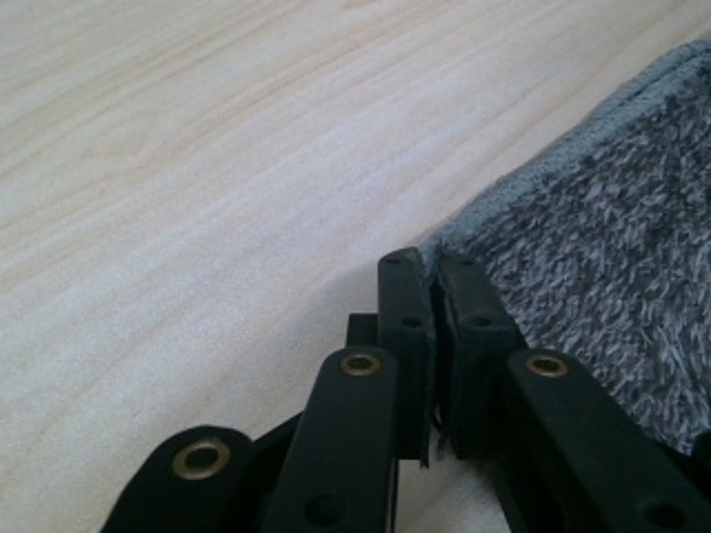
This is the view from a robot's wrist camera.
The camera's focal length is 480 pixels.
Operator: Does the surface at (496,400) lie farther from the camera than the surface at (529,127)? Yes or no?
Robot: No
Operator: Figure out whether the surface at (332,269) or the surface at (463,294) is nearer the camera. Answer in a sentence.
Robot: Of the surface at (463,294) and the surface at (332,269), the lower depth value goes to the surface at (463,294).
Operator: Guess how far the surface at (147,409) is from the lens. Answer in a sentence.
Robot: The range from the camera to the surface at (147,409) is 11.1 centimeters.
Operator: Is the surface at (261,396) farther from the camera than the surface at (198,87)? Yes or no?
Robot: No
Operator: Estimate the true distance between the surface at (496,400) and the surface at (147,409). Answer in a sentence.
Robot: distance from the surface at (496,400) to the surface at (147,409) is roughly 7.8 centimeters
